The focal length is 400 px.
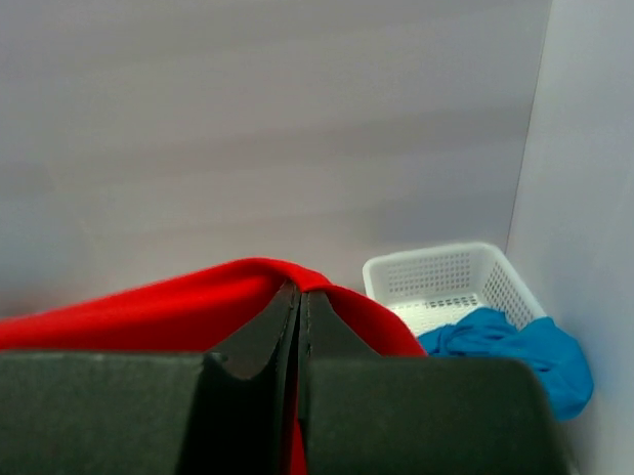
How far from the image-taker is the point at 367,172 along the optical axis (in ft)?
2.284

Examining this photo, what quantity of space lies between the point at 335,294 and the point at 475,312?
673 mm

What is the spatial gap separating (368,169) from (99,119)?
0.449 m

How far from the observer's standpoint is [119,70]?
0.604m

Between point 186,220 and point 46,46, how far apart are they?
33.9cm

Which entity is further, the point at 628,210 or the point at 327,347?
the point at 628,210

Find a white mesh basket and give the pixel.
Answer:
[454, 281]

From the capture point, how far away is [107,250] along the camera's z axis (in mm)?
811

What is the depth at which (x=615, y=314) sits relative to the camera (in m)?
0.457

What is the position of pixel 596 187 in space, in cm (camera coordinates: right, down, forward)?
(33.7, -6.0, 47.6)

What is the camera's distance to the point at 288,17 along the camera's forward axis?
556 mm

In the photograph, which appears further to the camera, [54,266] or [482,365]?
[54,266]

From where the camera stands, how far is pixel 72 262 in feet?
2.728

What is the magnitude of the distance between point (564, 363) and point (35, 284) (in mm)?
1003

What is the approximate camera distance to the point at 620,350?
0.453 metres

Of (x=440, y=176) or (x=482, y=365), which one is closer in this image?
(x=482, y=365)

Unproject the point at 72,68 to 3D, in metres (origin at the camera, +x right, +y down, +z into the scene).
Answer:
(-0.369, -0.255, 0.603)

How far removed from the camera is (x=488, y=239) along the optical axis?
0.772 metres
